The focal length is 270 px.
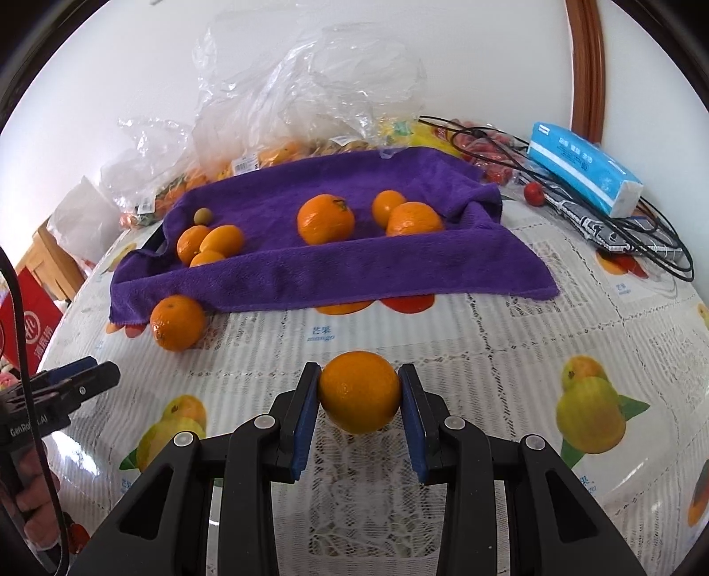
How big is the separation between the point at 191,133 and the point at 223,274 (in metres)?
0.242

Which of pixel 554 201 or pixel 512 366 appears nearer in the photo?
pixel 512 366

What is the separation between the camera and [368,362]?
10.5 cm

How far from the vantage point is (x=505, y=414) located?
11.4 cm

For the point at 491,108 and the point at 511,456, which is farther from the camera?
the point at 491,108

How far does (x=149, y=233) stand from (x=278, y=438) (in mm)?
425

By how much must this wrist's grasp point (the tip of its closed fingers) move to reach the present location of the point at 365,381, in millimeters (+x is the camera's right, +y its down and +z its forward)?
(1, -7, -31)

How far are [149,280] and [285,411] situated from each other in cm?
17.6

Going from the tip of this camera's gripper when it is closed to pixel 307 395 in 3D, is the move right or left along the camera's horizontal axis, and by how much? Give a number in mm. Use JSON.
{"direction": "left", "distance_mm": 20}

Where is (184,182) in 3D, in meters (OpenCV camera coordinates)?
(-0.300, -0.204, 0.362)

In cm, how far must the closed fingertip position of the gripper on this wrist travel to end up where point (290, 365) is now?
4.7

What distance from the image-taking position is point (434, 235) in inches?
6.15

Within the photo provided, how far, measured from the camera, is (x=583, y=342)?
0.428ft

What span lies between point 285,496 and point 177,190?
0.462 metres

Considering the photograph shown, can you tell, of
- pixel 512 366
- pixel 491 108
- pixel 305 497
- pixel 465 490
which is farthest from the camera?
pixel 491 108

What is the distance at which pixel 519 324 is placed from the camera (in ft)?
0.489

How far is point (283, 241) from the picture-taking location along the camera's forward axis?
0.768 ft

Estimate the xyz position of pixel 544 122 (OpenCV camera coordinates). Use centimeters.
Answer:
(38.0, -37.1, 37.3)

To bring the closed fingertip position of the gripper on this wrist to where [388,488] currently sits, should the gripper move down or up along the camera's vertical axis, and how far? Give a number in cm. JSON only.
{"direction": "down", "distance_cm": 4.4}

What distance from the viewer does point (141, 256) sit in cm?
21.0

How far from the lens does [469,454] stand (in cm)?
6.2

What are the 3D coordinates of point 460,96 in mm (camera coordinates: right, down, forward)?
(182, -373, 368)

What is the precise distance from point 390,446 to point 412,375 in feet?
0.128

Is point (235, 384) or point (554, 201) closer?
point (235, 384)

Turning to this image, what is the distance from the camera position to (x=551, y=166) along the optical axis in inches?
10.15

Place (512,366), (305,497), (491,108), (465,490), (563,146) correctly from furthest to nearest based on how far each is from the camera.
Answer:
(491,108), (563,146), (512,366), (305,497), (465,490)

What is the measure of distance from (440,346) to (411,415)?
70 mm
